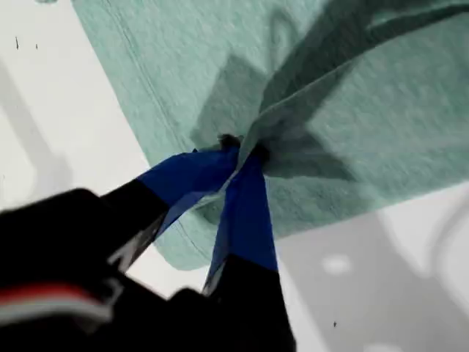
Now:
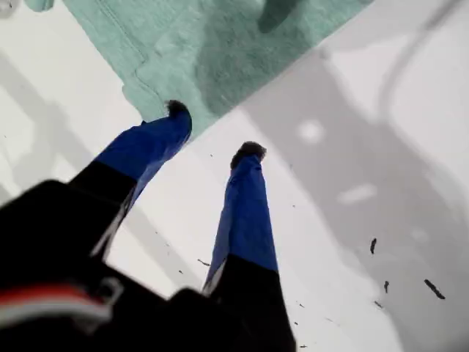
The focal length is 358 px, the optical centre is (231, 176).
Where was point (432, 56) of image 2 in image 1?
out of view
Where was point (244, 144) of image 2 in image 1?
hidden
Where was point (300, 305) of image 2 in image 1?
out of view
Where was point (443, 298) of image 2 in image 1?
out of view
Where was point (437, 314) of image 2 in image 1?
out of view
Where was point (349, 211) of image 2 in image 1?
out of view
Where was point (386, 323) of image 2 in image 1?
out of view
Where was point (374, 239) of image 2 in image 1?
out of view
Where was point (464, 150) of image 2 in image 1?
out of view
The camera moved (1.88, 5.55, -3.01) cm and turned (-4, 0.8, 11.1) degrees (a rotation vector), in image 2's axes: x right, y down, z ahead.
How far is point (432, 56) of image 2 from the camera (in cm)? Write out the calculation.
In image 1: out of view, so can't triangulate
Depth by eye ~ 14.4 cm
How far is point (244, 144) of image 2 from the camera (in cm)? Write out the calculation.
In image 1: hidden, so can't triangulate
Depth by eye ~ 20.6 cm
